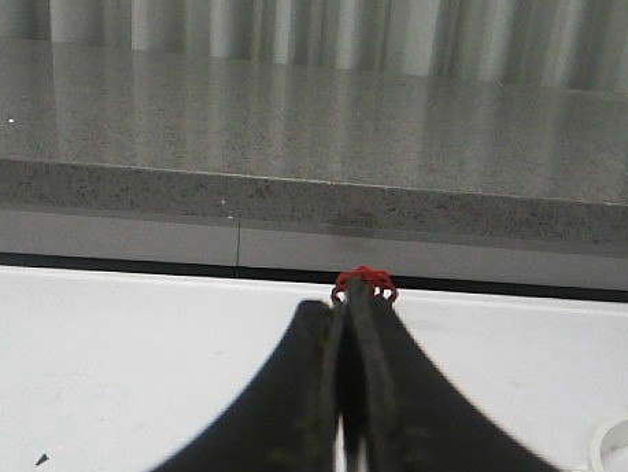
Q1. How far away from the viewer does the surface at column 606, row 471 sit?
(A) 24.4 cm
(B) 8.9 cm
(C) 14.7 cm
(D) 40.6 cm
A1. (D) 40.6 cm

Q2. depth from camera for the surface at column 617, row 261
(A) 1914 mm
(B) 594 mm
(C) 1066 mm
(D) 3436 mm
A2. (B) 594 mm

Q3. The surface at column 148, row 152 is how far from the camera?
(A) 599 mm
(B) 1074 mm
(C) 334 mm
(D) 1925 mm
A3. (A) 599 mm

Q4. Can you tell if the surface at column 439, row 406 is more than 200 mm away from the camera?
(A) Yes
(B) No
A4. (B) No

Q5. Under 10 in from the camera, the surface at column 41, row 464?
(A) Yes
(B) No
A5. (B) No

